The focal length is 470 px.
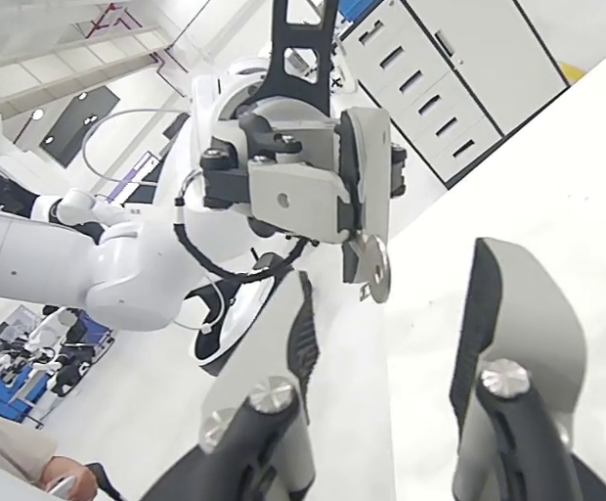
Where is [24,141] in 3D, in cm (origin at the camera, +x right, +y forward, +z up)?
(-311.7, 566.3, 124.6)

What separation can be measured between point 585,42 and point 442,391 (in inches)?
101.80

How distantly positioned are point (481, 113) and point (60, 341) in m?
4.098

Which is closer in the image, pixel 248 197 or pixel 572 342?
pixel 572 342

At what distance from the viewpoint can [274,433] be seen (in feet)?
0.260

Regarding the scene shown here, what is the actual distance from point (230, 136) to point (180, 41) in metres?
6.094

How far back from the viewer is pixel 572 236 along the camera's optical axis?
0.379 m

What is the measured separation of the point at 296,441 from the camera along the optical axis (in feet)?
0.279

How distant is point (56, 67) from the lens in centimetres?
562.2

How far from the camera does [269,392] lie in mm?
87

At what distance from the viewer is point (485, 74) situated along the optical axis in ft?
6.138

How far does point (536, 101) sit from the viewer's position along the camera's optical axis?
1.877m

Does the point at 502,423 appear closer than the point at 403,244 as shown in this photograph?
Yes

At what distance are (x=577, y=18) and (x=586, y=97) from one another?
2660mm

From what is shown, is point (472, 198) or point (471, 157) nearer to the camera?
point (472, 198)

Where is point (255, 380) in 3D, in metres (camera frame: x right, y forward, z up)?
(-0.008, 0.092, -0.025)

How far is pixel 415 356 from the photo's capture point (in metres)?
0.446

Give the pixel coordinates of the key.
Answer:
(370, 268)
